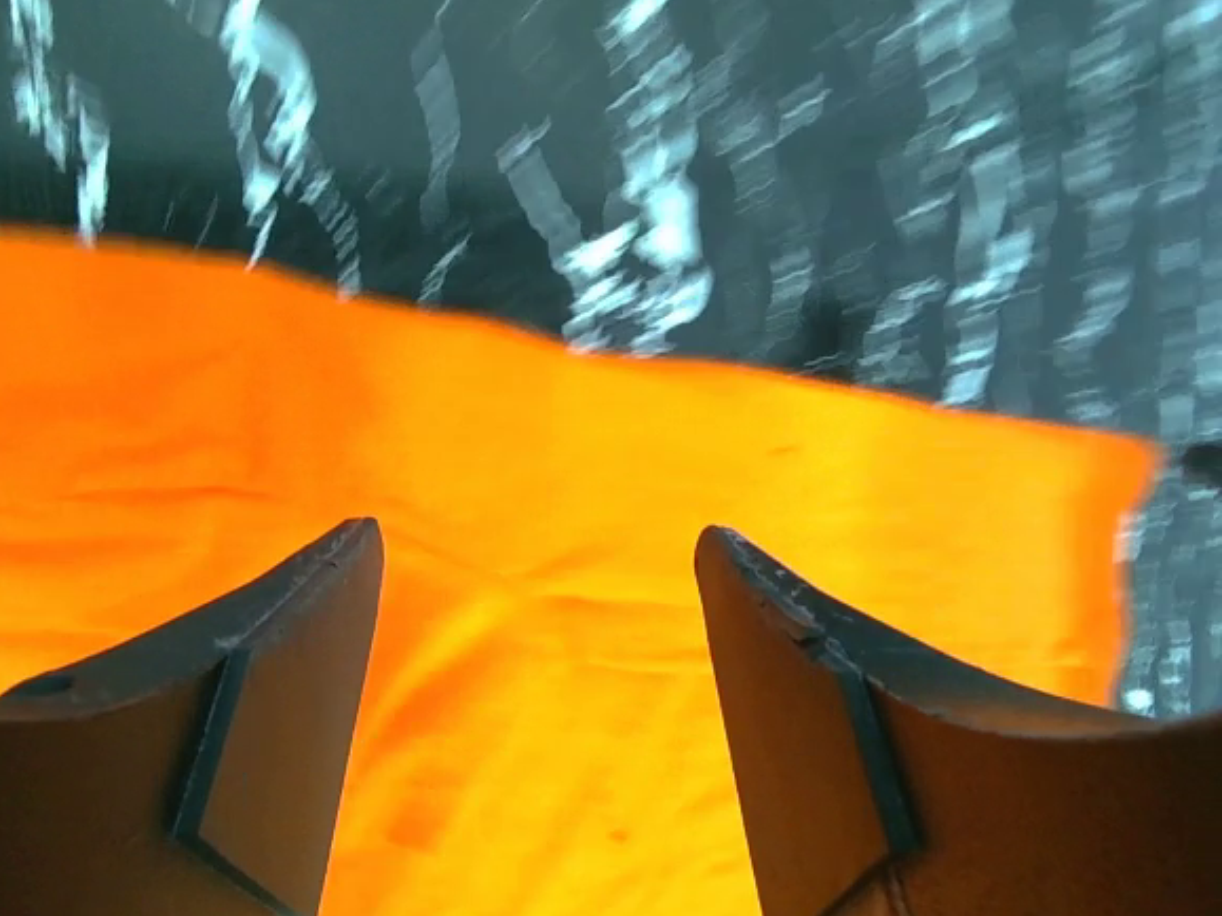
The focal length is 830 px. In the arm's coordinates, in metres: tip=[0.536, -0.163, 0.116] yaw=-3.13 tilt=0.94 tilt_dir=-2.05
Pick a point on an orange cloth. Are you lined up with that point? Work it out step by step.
Orange cloth: pixel (117, 425)
Where the gripper would land if lowered vertically: (354, 487)
Gap right in the picture ~ -0.060 m
Gap up in the picture ~ 0.018 m
Picture right, in the arm's axes = (cos(yaw), sin(yaw)) = (cos(-3.13), sin(-3.13)) = (-1.000, -0.012)
Picture up, in the arm's axes = (-sin(yaw), cos(yaw)) = (0.012, -1.000)
Move = gap right * picture right + gap up * picture up = -0.060 * (-1.000, -0.012) + 0.018 * (0.012, -1.000) = (0.060, -0.017) m
New position = tip + move = (0.536, -0.163) + (0.060, -0.017) = (0.596, -0.180) m
Distance to move = sqrt(0.060**2 + (-0.017)**2) = 0.062 m
Lined up (within 0.02 m)? 0.062 >= 0.02, so no
